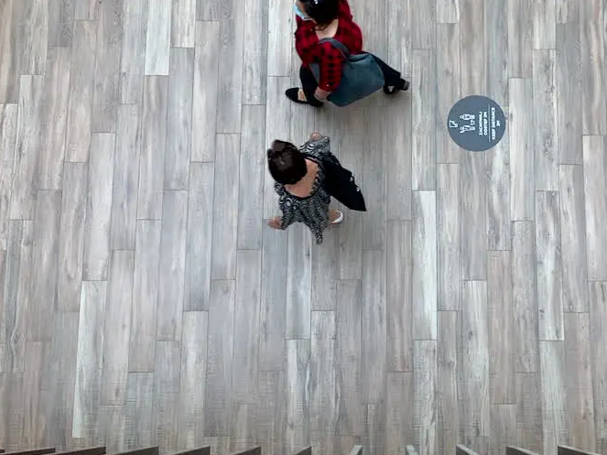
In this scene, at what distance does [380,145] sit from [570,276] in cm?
120

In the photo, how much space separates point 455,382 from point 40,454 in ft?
6.22

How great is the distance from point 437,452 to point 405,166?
1.45 meters

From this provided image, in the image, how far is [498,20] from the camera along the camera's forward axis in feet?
13.9

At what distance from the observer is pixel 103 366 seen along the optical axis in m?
4.15

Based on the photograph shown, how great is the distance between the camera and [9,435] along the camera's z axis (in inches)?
163

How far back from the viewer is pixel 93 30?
4.51 metres

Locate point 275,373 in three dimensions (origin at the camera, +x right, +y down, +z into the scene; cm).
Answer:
(-13, 72, 403)

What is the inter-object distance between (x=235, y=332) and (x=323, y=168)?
0.98m

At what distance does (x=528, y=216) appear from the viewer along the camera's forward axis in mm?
4031

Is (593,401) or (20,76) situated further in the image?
(20,76)

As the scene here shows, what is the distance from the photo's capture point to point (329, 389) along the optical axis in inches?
157

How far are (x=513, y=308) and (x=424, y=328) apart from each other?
458 mm

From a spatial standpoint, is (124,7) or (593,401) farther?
(124,7)

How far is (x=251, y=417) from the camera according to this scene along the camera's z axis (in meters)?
4.00

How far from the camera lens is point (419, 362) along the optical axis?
13.0ft

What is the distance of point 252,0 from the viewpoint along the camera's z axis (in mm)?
4436

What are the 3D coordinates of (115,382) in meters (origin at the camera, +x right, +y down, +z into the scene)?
(-0.91, 0.76, 4.12)

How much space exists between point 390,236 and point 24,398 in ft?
6.42

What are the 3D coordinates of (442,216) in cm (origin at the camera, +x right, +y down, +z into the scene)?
(72, -6, 408)
